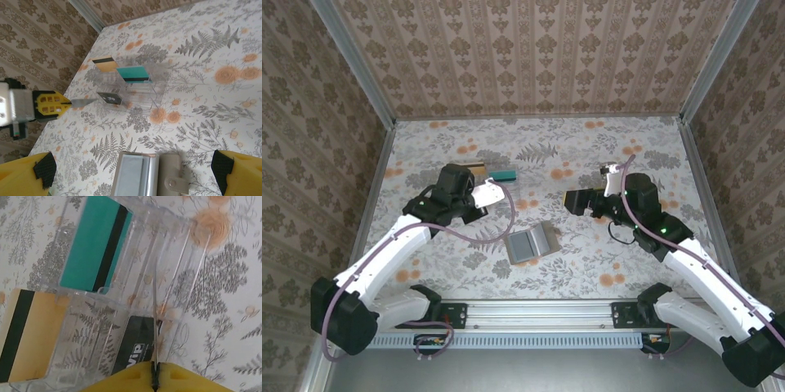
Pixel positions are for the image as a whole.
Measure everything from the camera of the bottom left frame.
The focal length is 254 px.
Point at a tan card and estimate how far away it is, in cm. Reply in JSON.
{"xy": [29, 334], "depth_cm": 22.4}
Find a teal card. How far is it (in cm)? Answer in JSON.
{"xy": [97, 238], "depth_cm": 22.5}
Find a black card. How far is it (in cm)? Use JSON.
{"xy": [135, 351], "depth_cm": 24.6}
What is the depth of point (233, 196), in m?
0.252
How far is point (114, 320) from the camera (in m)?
0.301
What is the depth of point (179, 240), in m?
0.273
